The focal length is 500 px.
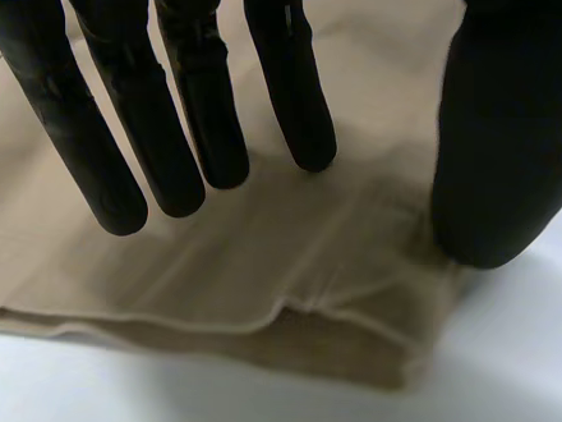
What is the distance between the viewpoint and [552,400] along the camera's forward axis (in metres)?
0.174

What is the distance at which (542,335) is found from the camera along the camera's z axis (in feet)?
0.613

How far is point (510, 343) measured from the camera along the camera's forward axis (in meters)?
0.187

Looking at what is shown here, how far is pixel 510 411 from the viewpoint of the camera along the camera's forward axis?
17.4 cm

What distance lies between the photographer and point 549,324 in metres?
0.189

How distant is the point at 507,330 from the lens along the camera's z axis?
0.625ft
